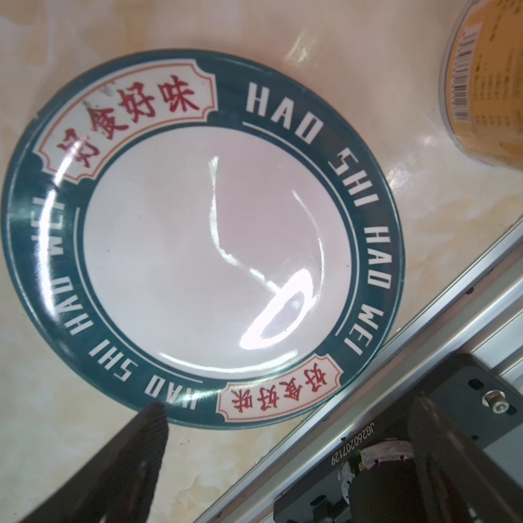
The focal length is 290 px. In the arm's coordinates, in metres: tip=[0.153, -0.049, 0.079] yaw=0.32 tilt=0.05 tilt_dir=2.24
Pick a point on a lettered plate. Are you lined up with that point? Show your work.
Lettered plate: at (203, 236)
Going straight down, the gripper lands at: (286, 298)
Offset right in the image ≈ -0.040 m
Offset up in the image ≈ 0.032 m
Image right, in the arm's axes = (cos(yaw), sin(yaw)) = (cos(0.32), sin(0.32)) = (0.949, 0.315)
Image up, in the arm's axes = (-sin(yaw), cos(yaw)) = (-0.315, 0.949)
Move = offset right · image right + offset up · image up = -0.040 · (0.949, 0.315) + 0.032 · (-0.315, 0.949) = (-0.048, 0.018) m
New position = tip + move = (0.153, -0.049) + (-0.048, 0.018) = (0.105, -0.031) m
Length of the move = √((-0.048)² + 0.018²) = 0.051 m
Lined up (within 0.02 m)? 0.051 ≥ 0.02, so no
